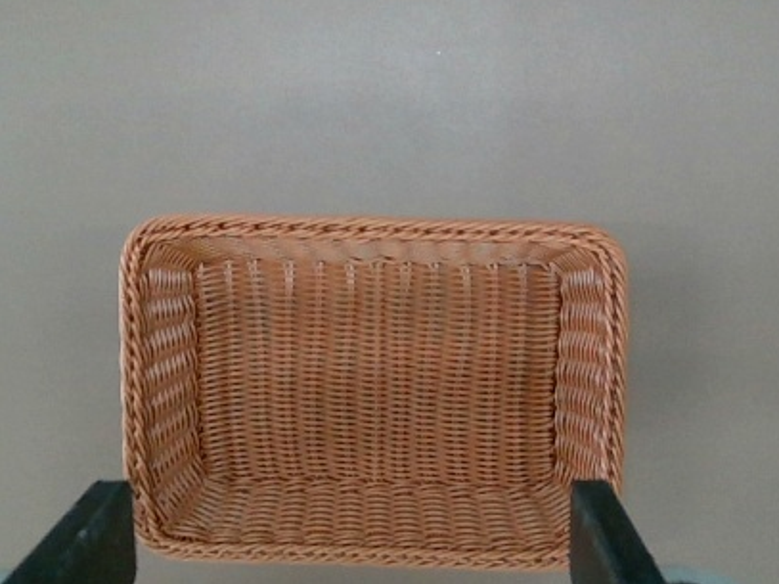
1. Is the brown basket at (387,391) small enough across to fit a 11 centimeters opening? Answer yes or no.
No
